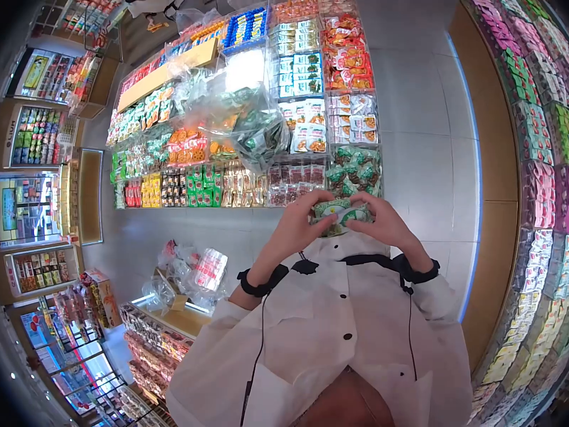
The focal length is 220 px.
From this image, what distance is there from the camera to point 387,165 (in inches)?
56.70

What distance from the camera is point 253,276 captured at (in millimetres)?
397

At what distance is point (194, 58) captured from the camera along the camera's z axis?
0.73 m

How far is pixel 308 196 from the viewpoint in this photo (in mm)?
374

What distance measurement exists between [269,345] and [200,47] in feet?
4.05

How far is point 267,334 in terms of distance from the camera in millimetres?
260

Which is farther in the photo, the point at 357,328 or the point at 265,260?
the point at 265,260

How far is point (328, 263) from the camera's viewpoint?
45.8 centimetres

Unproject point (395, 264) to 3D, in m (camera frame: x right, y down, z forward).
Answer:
(0.241, 0.111, 0.419)

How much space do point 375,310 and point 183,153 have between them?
3.391 feet

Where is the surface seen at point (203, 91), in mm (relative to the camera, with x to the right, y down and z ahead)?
(-342, -506, 758)

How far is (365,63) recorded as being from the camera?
30.98 inches

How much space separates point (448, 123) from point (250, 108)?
4.712 ft

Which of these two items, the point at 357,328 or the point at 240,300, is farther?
the point at 240,300

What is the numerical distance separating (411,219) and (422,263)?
118.7cm

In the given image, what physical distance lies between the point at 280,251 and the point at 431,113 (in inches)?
62.39

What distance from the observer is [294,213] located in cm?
37.6

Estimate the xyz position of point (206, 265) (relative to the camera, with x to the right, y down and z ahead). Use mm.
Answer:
(-731, 479, 1900)

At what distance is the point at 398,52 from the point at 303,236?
6.477 feet

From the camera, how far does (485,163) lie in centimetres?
100.5
